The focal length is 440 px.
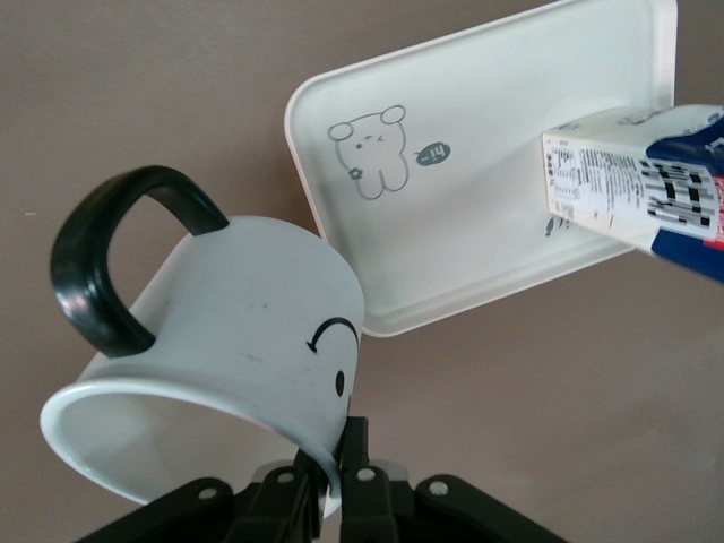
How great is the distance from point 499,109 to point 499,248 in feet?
0.383

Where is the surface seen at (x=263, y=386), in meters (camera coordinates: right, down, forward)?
(-0.026, 0.028, 0.112)

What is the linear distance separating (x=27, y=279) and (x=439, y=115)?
331mm

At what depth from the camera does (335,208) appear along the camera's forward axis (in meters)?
0.344

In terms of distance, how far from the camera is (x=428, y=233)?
368 millimetres

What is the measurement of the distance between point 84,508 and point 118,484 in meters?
0.351

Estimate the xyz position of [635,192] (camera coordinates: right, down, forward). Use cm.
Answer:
(17.8, -5.5, 28.7)

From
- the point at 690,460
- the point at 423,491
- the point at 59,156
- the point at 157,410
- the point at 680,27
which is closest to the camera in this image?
the point at 423,491

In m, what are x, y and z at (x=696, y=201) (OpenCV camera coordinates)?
(0.188, -0.042, 0.247)

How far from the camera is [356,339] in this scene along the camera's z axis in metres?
0.164

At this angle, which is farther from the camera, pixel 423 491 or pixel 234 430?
pixel 234 430

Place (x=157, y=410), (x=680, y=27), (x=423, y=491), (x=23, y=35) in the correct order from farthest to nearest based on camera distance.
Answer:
1. (x=680, y=27)
2. (x=23, y=35)
3. (x=157, y=410)
4. (x=423, y=491)

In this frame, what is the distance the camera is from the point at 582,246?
404 mm

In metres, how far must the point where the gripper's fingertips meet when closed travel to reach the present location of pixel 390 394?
0.274

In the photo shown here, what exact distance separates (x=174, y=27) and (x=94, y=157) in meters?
0.103

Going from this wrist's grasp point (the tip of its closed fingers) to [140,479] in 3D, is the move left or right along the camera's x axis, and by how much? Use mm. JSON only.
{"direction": "left", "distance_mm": 72}

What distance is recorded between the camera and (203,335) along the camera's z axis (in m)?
0.116

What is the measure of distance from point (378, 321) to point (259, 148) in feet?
0.575

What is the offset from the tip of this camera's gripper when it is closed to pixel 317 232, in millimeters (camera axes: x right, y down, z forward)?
(-28, -97, 186)

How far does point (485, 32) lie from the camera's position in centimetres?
31.3

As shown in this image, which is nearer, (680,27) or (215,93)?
(215,93)

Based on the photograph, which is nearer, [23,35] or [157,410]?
[157,410]

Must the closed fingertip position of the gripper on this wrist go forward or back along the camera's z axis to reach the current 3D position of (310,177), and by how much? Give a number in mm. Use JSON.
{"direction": "forward", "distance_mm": 165}

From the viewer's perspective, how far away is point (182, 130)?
11.93 inches

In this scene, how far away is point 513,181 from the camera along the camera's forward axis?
0.365m

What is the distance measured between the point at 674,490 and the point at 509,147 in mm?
558

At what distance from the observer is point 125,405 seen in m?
0.153
